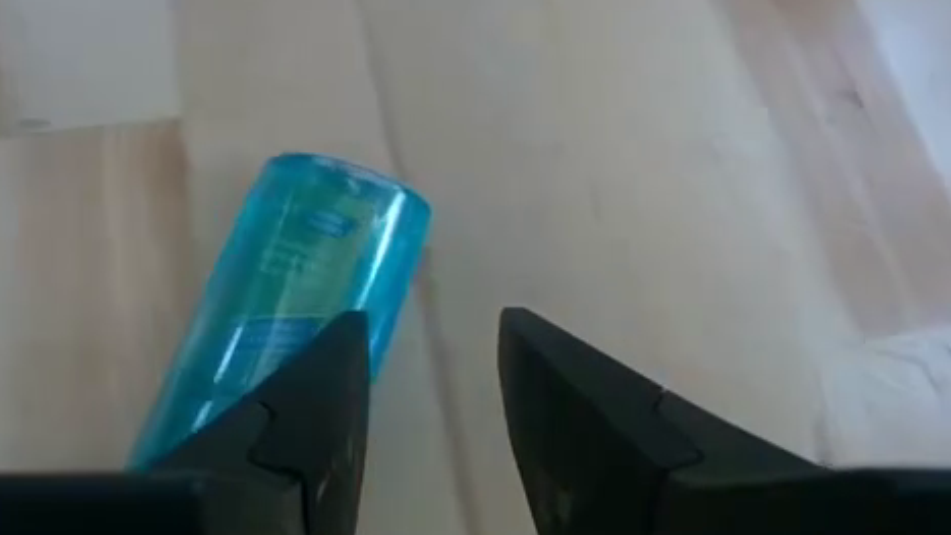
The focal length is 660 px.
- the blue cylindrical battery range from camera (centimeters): 11.8
